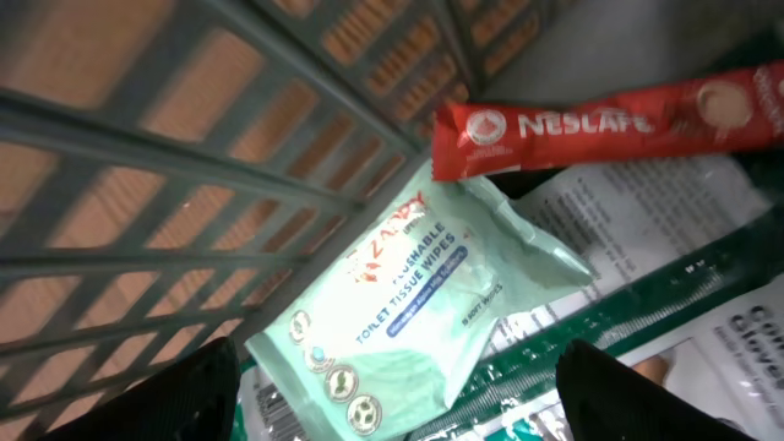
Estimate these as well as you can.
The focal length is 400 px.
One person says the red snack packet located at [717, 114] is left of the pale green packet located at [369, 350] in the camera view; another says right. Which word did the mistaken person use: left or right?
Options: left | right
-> left
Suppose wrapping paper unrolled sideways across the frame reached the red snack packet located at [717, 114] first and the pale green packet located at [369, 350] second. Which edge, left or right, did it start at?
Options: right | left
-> right
